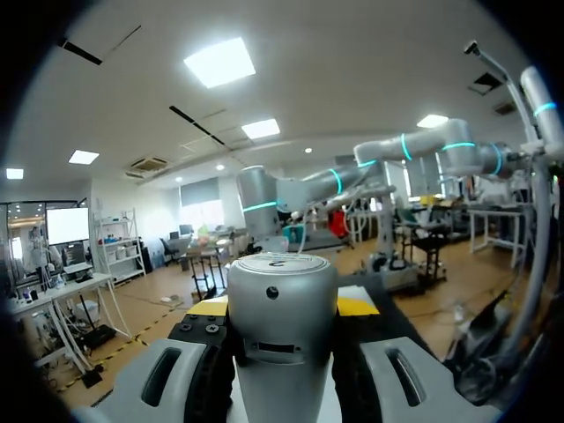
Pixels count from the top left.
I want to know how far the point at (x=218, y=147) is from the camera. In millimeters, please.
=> About 3565 mm
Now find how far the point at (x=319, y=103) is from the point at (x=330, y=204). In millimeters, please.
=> About 1818 mm
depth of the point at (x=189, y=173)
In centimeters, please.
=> About 437.4 cm
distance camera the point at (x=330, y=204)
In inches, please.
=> About 64.3 in
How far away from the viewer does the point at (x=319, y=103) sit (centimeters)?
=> About 243.3 cm
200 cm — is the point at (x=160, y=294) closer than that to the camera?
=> No
